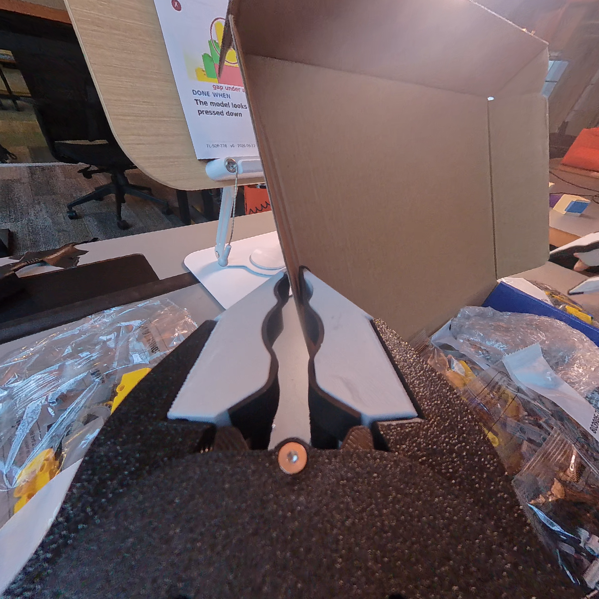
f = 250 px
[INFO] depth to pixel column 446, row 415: 6.5 cm
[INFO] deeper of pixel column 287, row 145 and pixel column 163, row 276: pixel column 163, row 276
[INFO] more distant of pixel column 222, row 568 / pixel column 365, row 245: pixel column 365, row 245
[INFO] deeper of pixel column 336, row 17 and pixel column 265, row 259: pixel column 265, row 259
